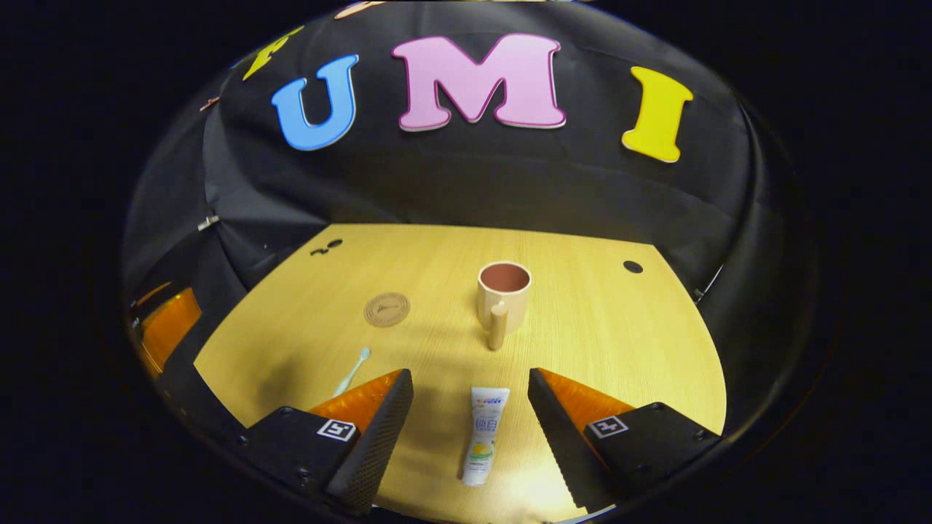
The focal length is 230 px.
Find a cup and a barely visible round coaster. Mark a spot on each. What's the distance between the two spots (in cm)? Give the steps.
Cup: pixel (503, 275), depth ≈ 36.4 cm
Barely visible round coaster: pixel (386, 308), depth ≈ 41.7 cm
Gap across the image ≈ 21.9 cm
Depth gap = 41.7 - 36.4 = 5.3 cm
Distance = √(gap across the image² + depth gap²) = √(21.9² + 5.3²) = 22.5 cm
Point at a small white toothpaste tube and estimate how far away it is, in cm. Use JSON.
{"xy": [490, 397], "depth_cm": 25.3}
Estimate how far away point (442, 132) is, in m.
0.435
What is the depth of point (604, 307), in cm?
37.5
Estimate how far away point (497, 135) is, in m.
0.425
